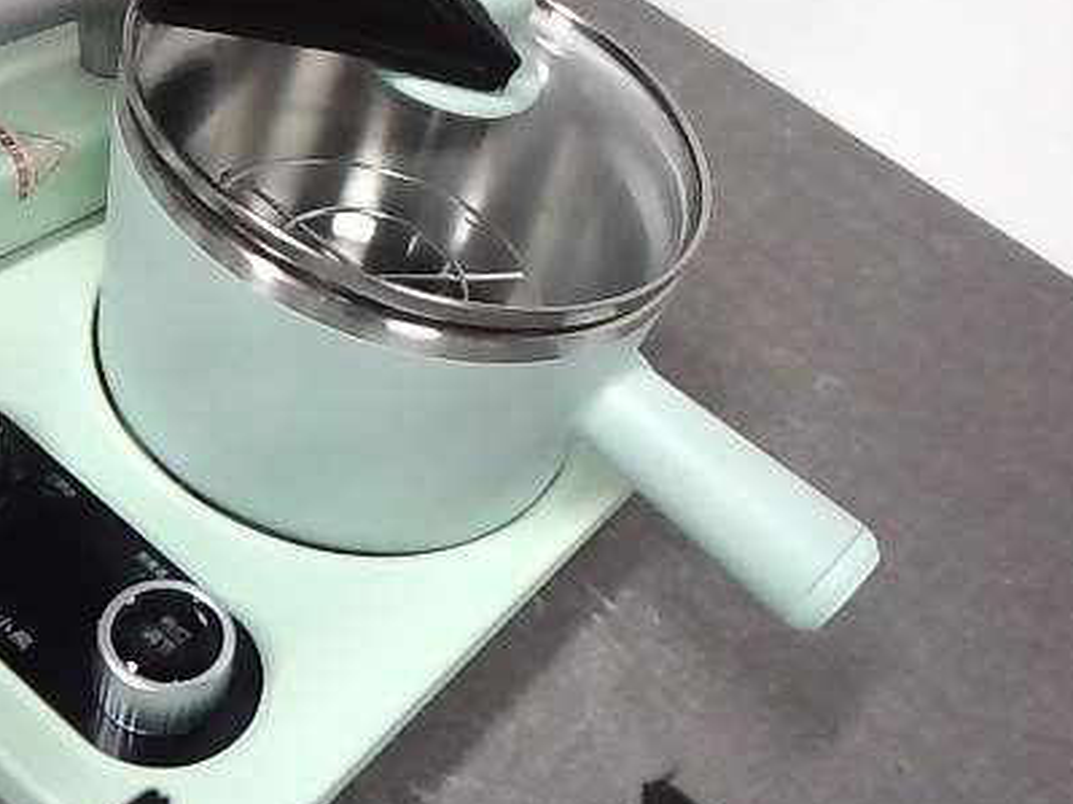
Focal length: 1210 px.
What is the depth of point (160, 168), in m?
0.281
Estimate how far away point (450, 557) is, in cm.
34.9
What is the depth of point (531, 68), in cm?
31.8
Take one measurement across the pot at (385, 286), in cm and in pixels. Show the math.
True size: about 15.4 cm
Edges: (459, 542), (550, 4)
Apparent size = sqrt((550 - 459)^2 + (542 - 4)^2) = 546 px
